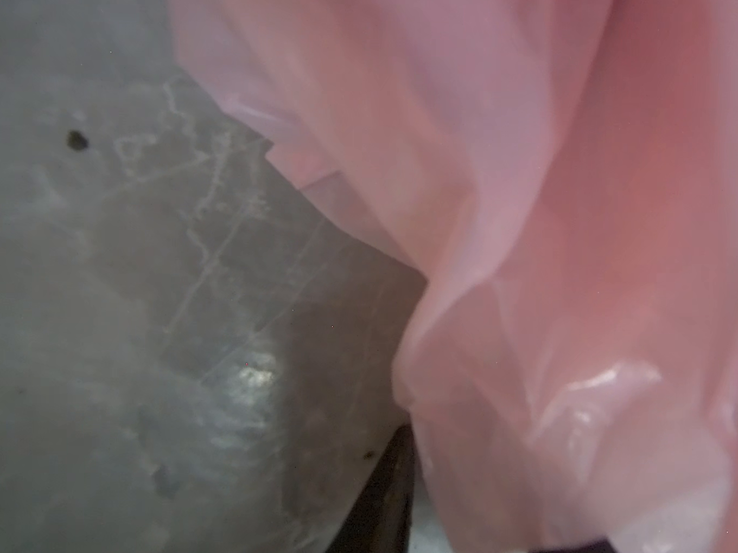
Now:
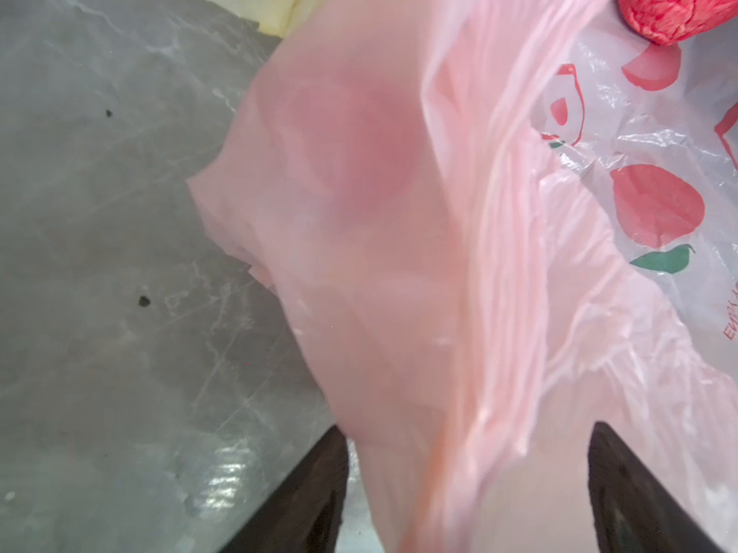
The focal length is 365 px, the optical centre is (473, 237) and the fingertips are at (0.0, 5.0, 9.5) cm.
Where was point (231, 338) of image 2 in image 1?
[231, 229]
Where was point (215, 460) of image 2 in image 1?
[202, 419]
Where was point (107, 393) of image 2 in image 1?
[20, 292]
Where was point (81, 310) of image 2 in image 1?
out of view
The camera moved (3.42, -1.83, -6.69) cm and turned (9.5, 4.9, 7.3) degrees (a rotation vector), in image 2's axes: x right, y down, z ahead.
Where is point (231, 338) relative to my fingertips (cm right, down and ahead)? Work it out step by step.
Same point in image 1: (231, 229)
Lens distortion: small
Without the rotation = (231, 229) rotated by (-9.5, -4.9, -7.3) degrees = (183, 327)
Disparity in x = 183 - 231 = -48 px
Pixels from centre = 183 - 473 = -290 px
Depth = (focal length * move right - pixels from centre * move ahead) / disparity = (365 * 3.42 - (-290) * (-6.69)) / (-48) = (1248.3 - 1940.1) / (-48) = -691.8 / (-48) = 14.4 cm
Right of the camera ≈ -9.5 cm
Down from the camera ≈ 3.7 cm
From the fingertips = (right, down, depth) - fingertips = (-9.5, 3.7, 14.4) - (0.0, 5.0, 9.5) = (-9.5, -1.3, 4.9) cm
Between the fingers? no
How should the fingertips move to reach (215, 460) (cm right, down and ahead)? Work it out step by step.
Same point in image 1: (202, 419)
Lens distortion: small
Without the rotation = (202, 419) rotated by (-9.5, -4.9, -7.3) degrees = (148, 564)
Disparity in y = 564 - 460 = 104 px
Pixels from centre = 564 - 237 = 327 px
Depth = (focal length * move down - pixels from centre * move ahead) / disparity = (365 * (-1.83) - 327 * (-6.69)) / 104 = (-667.95 - (-2187.63)) / 104 = 1519.68 / 104 = 14.6 cm
Right of the camera ≈ -10.3 cm
Down from the camera ≈ 8.4 cm
From the fingertips = (right, down, depth) - fingertips = (-10.3, 8.4, 14.6) - (0.0, 5.0, 9.5) = (-10.3, 3.4, 5.1) cm
Between the fingers? no
